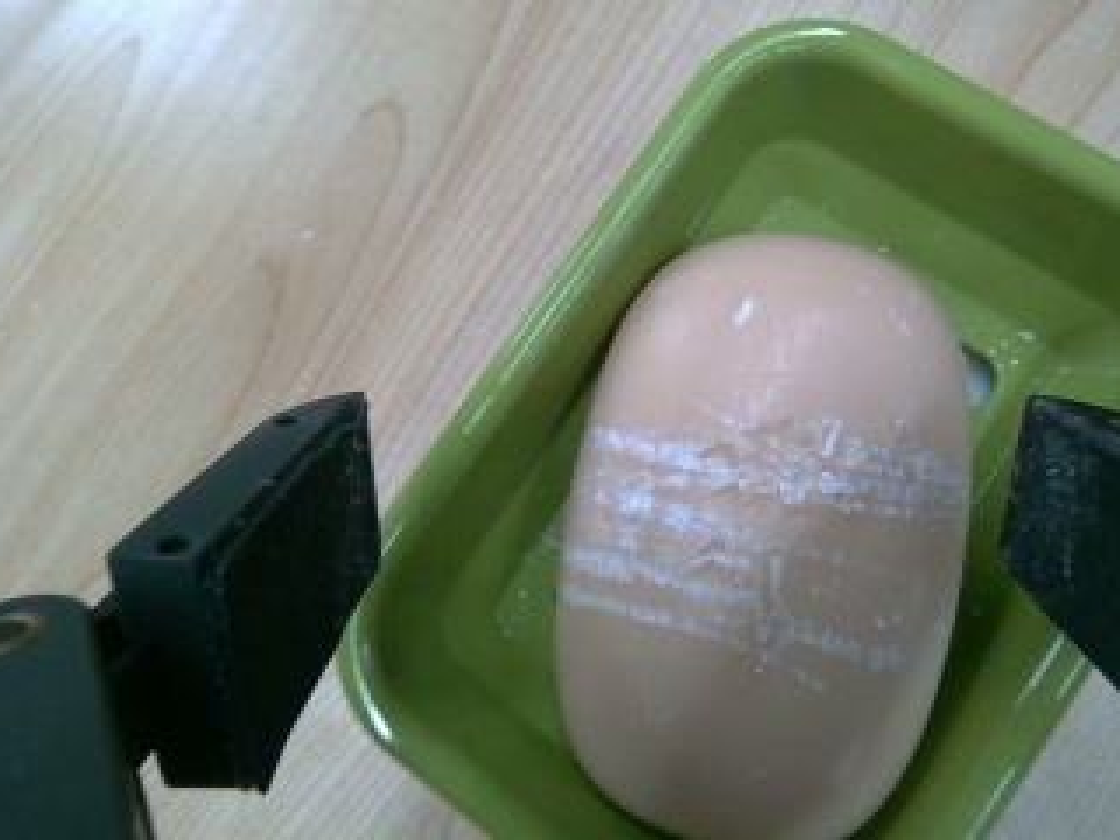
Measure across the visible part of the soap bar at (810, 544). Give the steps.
Physical size: about 5.5 cm
Edge pixels: (564, 514), (960, 563)
Size in the image = sqrt((960 - 564)^2 + (563 - 514)^2) = 399 px
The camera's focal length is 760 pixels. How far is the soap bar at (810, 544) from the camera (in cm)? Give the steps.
Distance from the camera = focal length * physical size / size in the image = 760 * 5.5 / 399 = 10.5 cm
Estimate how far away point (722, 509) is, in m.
0.10
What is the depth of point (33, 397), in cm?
16.3
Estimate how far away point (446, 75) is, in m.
0.16
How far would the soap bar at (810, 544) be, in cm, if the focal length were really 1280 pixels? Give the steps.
Distance from the camera = focal length * physical size / size in the image = 1280 * 5.5 / 399 = 17.6 cm
